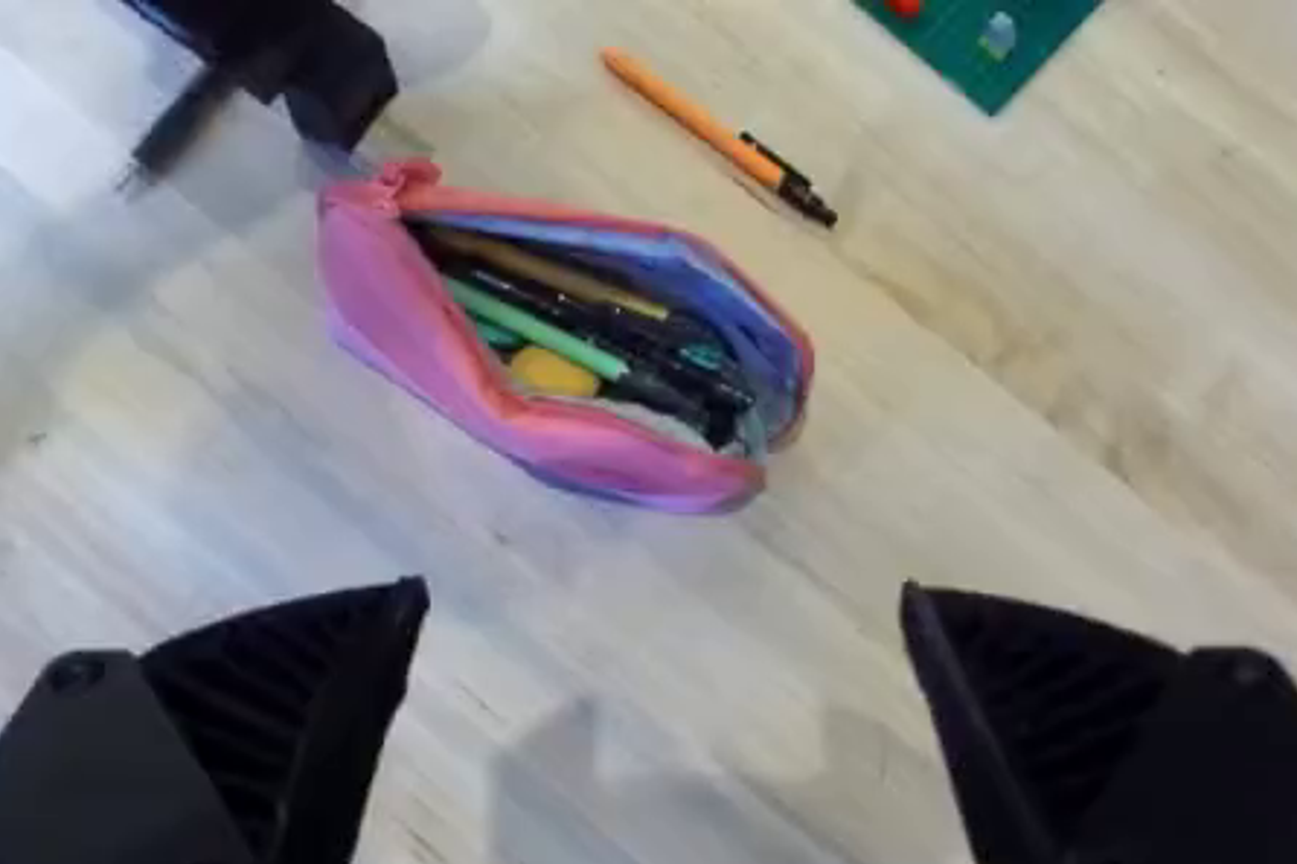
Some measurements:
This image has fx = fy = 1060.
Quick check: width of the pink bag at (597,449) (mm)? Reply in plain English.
The pink bag at (597,449) measures 104 mm across.
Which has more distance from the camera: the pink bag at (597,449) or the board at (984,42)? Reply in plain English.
Between the pink bag at (597,449) and the board at (984,42), the one that lies farther from the camera is the board.
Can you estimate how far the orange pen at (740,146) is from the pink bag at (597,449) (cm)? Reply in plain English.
The actual distance between the pink bag at (597,449) and the orange pen at (740,146) is close to 19.6 cm.
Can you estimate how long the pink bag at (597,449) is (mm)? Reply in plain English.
The true length of the pink bag at (597,449), not its pixel size, is 218 mm.
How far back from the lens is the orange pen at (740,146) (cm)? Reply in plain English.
From where the picture was taken, the orange pen at (740,146) is about 52.4 cm away.
